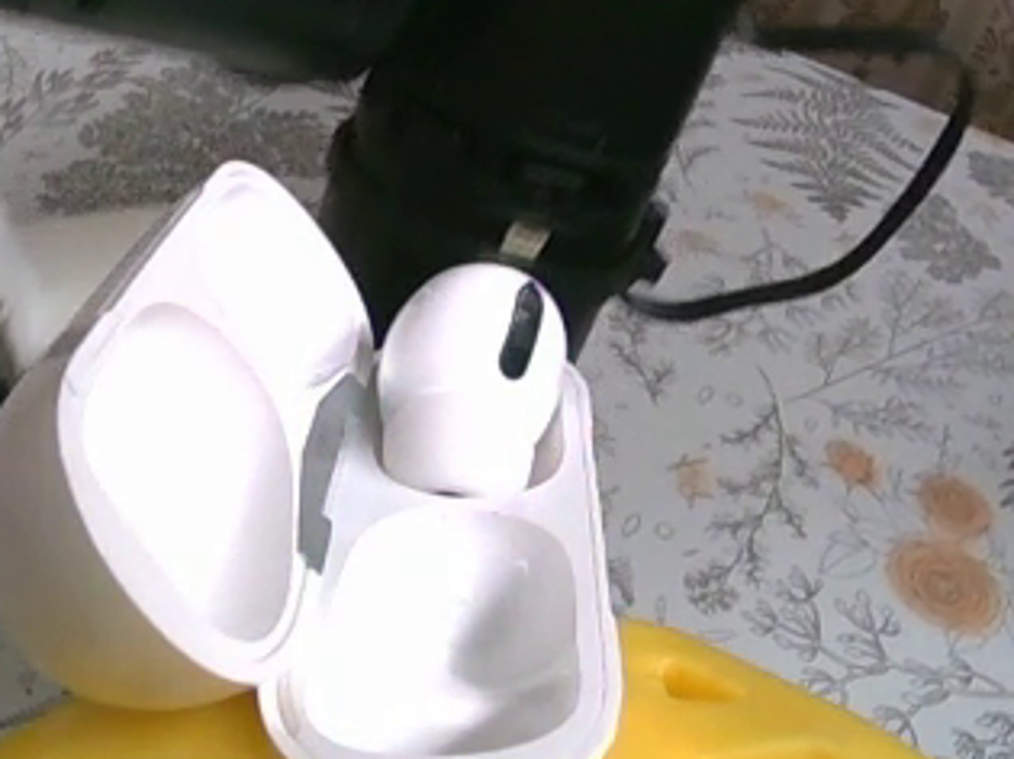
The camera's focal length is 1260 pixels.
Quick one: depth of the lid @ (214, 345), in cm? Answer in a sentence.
The lid @ (214, 345) lies at roughly 8.7 centimeters from the camera.
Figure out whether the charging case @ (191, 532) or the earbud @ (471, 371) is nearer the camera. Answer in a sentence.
Between the charging case @ (191, 532) and the earbud @ (471, 371), the nearer to the camera turns out to be the charging case.
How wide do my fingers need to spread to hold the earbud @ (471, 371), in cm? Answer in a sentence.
The physical width of the earbud @ (471, 371) comes out to 1.5 centimeters.
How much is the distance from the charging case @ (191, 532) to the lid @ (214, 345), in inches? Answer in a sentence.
Going straight from the charging case @ (191, 532) to the lid @ (214, 345) covers 0.7 inches.
